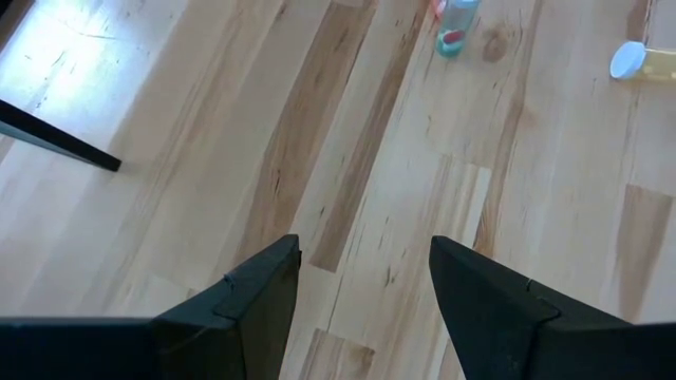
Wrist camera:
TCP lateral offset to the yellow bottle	right: 8.3 inches
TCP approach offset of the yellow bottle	6.8 inches
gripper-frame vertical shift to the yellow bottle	up: 2.4 inches
